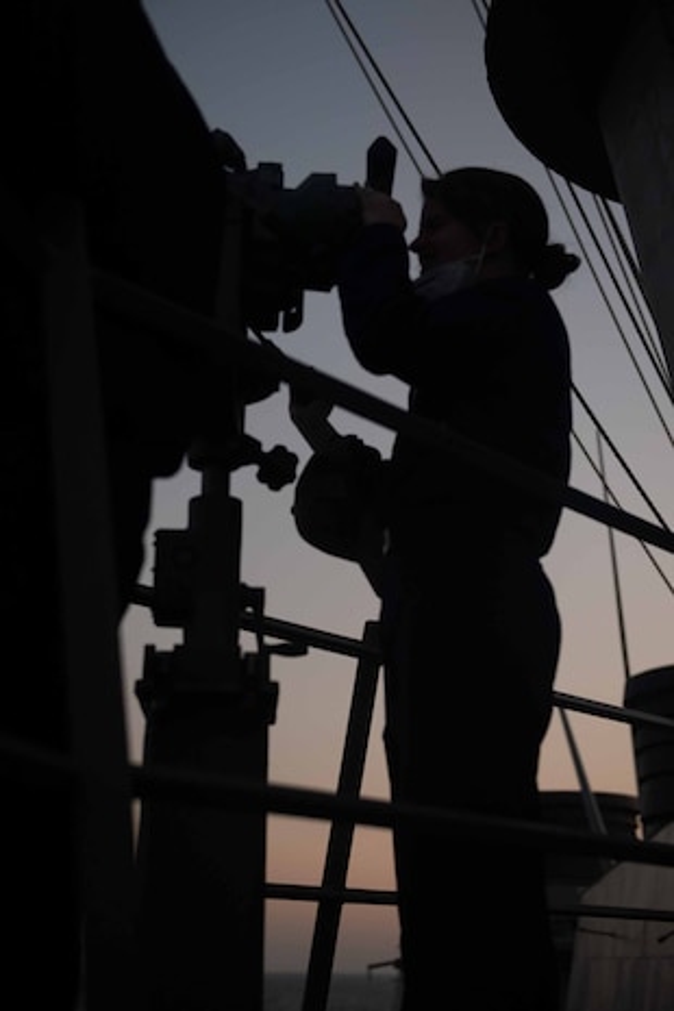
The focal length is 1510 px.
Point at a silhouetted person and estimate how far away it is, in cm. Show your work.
Position in the image: (470, 566)
Edge pixels: (464, 168), (477, 1009)
Size in pixels = sqrt((477 - 464)**2 + (1009 - 168)**2) = 841 px
Real size ~ 134.6 cm
Distance from the camera = focal length * real size / size in pixels = 1510 * 134.6 / 841 = 241.7 cm
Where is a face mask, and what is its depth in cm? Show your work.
Position in the image: (451, 277)
Edge pixels: (416, 292), (485, 251)
Size in pixels = sqrt((485 - 416)**2 + (292 - 251)**2) = 80 px
Real size ~ 14.5 cm
Distance from the camera = focal length * real size / size in pixels = 1510 * 14.5 / 80 = 273.7 cm
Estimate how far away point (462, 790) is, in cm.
229.0
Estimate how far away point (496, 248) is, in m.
2.755
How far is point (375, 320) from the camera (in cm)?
244.1
